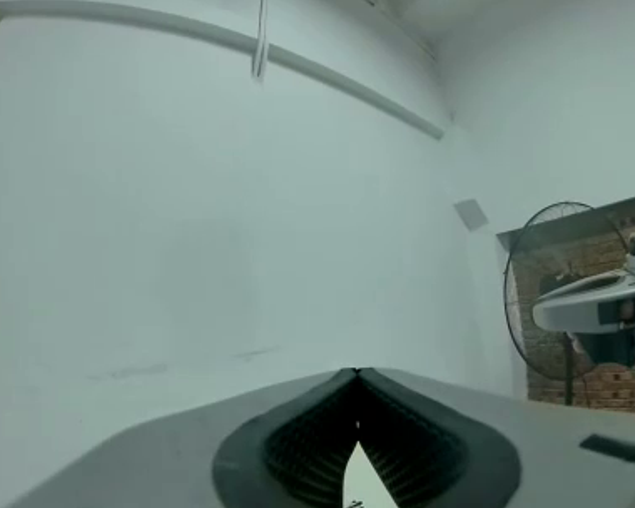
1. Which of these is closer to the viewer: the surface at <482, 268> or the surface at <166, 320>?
surface at <166, 320>
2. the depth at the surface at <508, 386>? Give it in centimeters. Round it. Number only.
118
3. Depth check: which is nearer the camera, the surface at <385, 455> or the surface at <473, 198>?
surface at <385, 455>
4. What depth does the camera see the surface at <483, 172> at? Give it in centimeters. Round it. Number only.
137
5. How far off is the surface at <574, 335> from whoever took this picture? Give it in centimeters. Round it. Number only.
15
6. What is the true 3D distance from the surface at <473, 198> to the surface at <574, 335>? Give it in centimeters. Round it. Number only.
145
